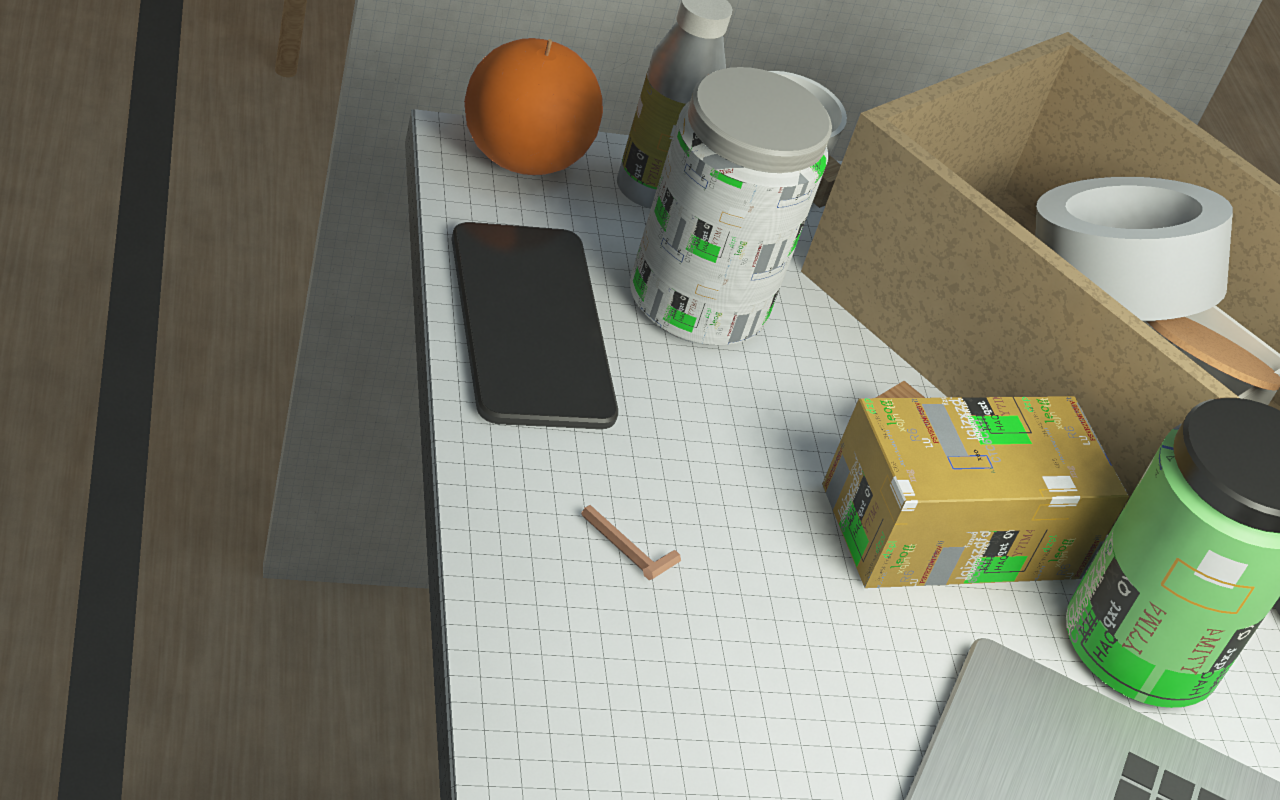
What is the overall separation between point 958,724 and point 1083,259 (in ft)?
0.950

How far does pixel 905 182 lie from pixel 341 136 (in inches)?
25.45

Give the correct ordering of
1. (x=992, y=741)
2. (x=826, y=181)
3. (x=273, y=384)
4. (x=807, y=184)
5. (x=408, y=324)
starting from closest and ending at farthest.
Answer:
(x=992, y=741)
(x=807, y=184)
(x=826, y=181)
(x=408, y=324)
(x=273, y=384)

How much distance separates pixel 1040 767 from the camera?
0.974 m

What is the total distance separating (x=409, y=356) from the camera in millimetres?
1828

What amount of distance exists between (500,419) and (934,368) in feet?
0.881

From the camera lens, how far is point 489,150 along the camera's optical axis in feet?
3.946

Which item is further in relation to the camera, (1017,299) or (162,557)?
(162,557)

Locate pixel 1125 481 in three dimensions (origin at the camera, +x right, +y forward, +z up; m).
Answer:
(0.264, 1.101, -0.044)

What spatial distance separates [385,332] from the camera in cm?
180.4

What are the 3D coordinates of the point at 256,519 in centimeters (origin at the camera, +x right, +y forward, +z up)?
(-39.2, 206.9, -12.2)

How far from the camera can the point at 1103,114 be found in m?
1.259

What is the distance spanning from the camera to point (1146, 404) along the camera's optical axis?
1072mm

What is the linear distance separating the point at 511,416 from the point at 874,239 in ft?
0.824

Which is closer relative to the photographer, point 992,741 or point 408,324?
point 992,741

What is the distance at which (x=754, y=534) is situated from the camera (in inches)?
41.68

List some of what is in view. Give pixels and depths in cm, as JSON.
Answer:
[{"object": "jar", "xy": [1187, 559], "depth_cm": 96.7}, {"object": "phone", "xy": [532, 327], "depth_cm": 112.2}]

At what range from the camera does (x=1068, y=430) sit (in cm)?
107.3
